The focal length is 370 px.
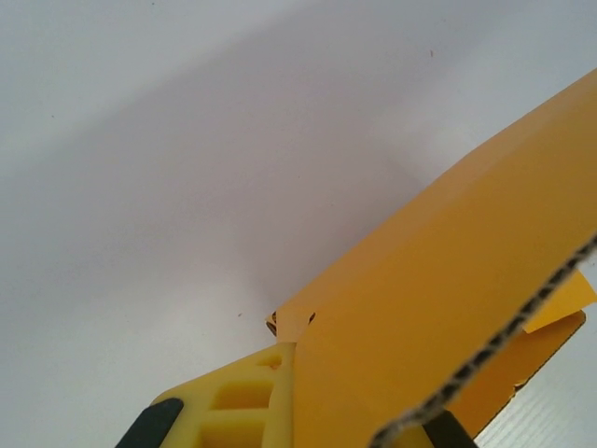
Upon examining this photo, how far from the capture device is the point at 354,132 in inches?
10.70

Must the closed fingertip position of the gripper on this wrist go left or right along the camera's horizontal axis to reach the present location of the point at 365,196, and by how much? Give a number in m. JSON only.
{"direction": "right", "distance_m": 0.048}

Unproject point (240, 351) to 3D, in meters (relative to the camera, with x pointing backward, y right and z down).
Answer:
(-0.229, -0.034, 0.080)

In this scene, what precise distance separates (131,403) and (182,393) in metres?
0.19

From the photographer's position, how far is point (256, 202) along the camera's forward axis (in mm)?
253

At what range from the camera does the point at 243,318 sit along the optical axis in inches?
9.21

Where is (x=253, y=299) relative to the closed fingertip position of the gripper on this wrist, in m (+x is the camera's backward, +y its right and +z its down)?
(-0.144, -0.029, 0.014)

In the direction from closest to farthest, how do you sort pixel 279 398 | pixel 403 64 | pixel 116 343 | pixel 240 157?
pixel 279 398 → pixel 116 343 → pixel 240 157 → pixel 403 64

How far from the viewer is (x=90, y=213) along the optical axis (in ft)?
0.80

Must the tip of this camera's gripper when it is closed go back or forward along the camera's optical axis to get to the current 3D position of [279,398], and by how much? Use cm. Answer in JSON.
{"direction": "back", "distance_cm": 2.8}

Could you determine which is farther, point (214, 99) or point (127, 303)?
point (214, 99)

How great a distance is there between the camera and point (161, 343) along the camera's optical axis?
227 mm

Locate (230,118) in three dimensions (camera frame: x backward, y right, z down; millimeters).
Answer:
(-267, -47, -77)

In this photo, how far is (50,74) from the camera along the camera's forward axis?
0.870 ft

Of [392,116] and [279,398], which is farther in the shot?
[392,116]

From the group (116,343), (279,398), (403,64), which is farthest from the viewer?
(403,64)

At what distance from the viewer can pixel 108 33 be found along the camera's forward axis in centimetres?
27.7

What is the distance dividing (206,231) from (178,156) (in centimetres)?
5.8

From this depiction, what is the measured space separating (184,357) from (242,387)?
172 millimetres

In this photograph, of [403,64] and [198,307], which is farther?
[403,64]

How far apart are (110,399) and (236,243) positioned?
0.12 meters

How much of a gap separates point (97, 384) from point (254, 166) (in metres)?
0.17

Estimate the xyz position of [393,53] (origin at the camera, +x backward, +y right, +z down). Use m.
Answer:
(-0.291, 0.079, -0.136)

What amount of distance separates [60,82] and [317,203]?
0.21 m

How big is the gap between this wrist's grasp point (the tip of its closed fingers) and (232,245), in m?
0.16

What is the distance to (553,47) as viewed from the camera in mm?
306

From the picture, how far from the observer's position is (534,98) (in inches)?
11.47
